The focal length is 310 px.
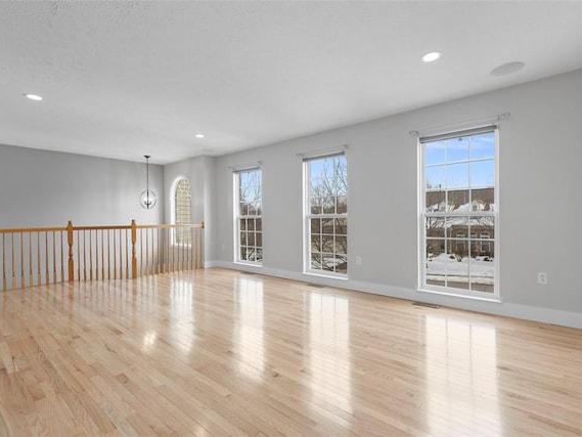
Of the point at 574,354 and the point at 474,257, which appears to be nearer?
the point at 574,354

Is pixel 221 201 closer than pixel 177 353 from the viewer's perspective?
No

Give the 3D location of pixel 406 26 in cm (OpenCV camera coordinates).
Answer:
(82, -137, 224)

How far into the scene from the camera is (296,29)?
89.3 inches

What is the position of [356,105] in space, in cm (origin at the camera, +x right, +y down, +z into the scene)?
(80, -138, 386)

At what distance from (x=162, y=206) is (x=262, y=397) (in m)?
7.17

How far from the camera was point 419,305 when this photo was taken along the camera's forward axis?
12.5 feet

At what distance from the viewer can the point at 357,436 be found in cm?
153

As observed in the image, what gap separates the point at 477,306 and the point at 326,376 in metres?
2.34

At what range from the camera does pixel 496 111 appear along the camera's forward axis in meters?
3.41

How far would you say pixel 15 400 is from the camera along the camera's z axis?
71.5 inches

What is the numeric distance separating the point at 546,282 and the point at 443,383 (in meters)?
1.97

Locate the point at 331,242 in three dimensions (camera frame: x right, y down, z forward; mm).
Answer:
(656, 377, 5062)

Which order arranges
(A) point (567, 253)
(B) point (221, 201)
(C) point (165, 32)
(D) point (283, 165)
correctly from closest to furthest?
(C) point (165, 32)
(A) point (567, 253)
(D) point (283, 165)
(B) point (221, 201)

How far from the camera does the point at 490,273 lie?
3529 mm

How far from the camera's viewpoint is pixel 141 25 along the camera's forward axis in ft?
7.22

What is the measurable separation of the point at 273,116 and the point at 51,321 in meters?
3.44

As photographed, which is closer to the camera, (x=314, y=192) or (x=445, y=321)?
(x=445, y=321)

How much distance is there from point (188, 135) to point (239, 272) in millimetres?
2700

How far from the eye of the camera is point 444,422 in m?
1.64

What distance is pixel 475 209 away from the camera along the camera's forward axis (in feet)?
11.9

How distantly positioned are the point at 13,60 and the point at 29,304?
2.81 metres

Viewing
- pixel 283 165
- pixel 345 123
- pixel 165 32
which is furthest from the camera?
pixel 283 165
